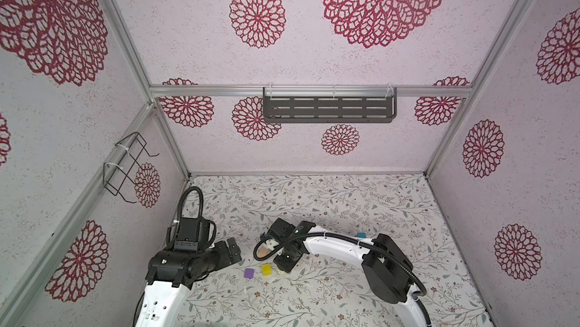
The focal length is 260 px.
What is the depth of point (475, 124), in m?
0.976
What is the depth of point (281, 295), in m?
0.873
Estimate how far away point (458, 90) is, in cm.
95.2
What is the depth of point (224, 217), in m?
1.082
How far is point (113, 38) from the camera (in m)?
0.788
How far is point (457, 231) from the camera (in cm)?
108.3
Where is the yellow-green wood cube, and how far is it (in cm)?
(267, 270), 91.9 cm
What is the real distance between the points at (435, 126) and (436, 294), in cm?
68.1
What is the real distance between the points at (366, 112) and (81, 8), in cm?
88.8
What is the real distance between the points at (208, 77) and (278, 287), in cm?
78.6
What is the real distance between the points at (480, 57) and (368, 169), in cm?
58.5
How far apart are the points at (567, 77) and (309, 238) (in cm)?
76.3
